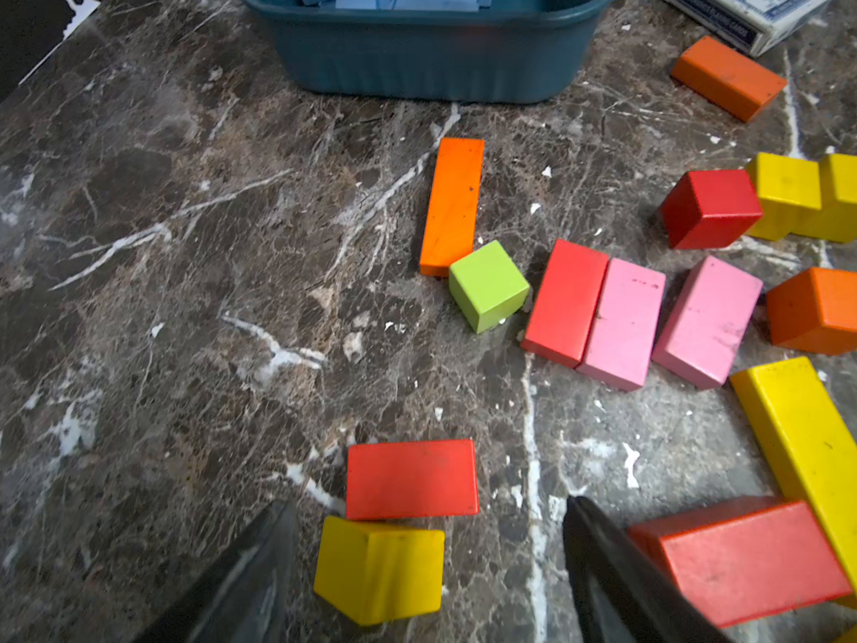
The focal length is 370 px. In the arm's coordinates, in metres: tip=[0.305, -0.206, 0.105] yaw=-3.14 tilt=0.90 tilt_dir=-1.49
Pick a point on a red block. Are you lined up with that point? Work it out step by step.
Red block: pixel (410, 481)
Spot straight below the gripper: (441, 500)
Offset right in the image ≈ -0.014 m
Offset up in the image ≈ 0.008 m
Image right, in the arm's axes = (cos(yaw), sin(yaw)) = (cos(-3.14), sin(-3.14)) = (-1.000, -0.002)
Image up, in the arm's axes = (-sin(yaw), cos(yaw)) = (0.002, -1.000)
Move = offset right × image right + offset up × image up = -0.014 × (-1.000, -0.002) + 0.008 × (0.002, -1.000) = (0.014, -0.008) m
Goal = tip + move = (0.305, -0.206) + (0.014, -0.008) = (0.319, -0.214) m
Distance to move = √(0.014² + (-0.008)²) = 0.016 m
Lined up (within 0.02 m)? 0.016 < 0.02, so yes
